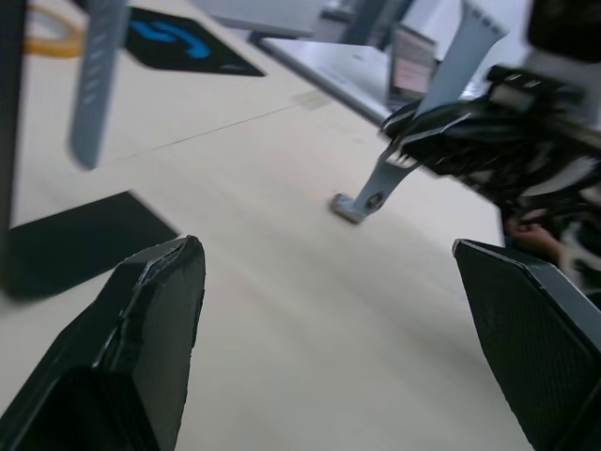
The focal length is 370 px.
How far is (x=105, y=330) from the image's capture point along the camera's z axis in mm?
57

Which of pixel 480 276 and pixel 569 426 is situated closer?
pixel 569 426

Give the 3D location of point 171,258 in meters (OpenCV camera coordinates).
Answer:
(-0.026, 0.007, 0.078)

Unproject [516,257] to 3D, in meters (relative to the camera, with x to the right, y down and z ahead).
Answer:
(0.046, 0.006, 0.076)

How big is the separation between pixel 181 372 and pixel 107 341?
0.084 feet

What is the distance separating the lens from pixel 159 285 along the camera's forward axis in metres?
0.07

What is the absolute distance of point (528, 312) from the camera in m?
0.07

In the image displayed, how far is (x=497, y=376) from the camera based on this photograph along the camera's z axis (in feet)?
0.27

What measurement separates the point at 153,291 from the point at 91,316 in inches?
0.39

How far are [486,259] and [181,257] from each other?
69 mm

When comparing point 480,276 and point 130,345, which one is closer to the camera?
point 130,345

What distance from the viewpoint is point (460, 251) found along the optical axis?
100mm

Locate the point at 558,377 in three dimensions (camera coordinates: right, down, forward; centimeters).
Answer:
(4.4, 2.5, 6.2)

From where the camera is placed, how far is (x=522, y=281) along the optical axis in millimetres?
70

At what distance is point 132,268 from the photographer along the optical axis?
0.232ft

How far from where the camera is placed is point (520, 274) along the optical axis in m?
0.07

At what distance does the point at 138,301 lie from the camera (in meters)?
0.06

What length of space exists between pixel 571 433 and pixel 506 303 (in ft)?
0.08

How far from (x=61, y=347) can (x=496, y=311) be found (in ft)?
0.27
